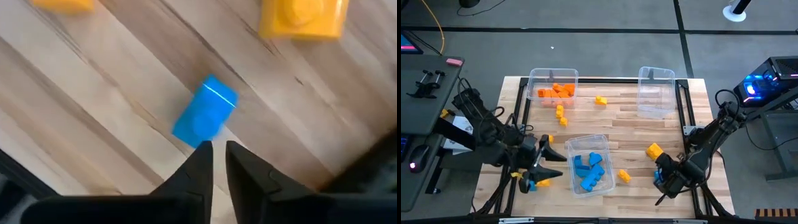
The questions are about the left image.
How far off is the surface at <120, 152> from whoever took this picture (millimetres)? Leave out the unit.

231

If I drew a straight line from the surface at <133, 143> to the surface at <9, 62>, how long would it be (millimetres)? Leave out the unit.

141

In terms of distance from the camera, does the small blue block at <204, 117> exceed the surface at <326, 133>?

Nope.

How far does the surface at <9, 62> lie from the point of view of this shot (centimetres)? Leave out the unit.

21.0

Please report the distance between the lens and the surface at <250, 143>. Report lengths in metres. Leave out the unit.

0.228

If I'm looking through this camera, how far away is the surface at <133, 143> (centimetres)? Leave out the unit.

22.9

